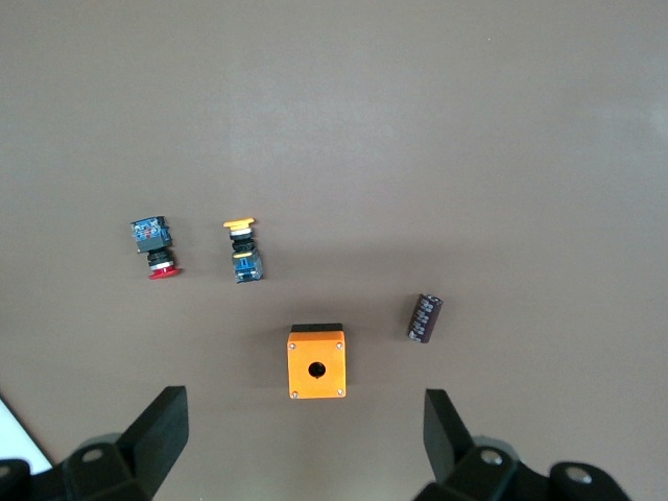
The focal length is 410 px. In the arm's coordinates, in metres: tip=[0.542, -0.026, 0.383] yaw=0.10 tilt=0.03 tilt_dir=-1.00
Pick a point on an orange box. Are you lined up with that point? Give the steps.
Orange box: pixel (315, 363)
Where the gripper would land: (321, 255)
Offset right in the picture ≈ -0.009 m
Offset up in the picture ≈ -0.135 m
Picture right, in the arm's axes = (cos(yaw), sin(yaw)) = (cos(0.10), sin(0.10)) = (0.995, 0.100)
Picture up, in the arm's axes = (-sin(yaw), cos(yaw)) = (-0.100, 0.995)
Move = offset right · picture right + offset up · picture up = -0.009 · (0.995, 0.100) + (-0.135) · (-0.100, 0.995) = (0.005, -0.135) m
Target = tip + move = (0.542, -0.026) + (0.005, -0.135) = (0.547, -0.161) m
Distance to move = √(0.005² + (-0.135)²) = 0.135 m
Lined up (within 0.02 m)? 0.135 ≥ 0.02, so no
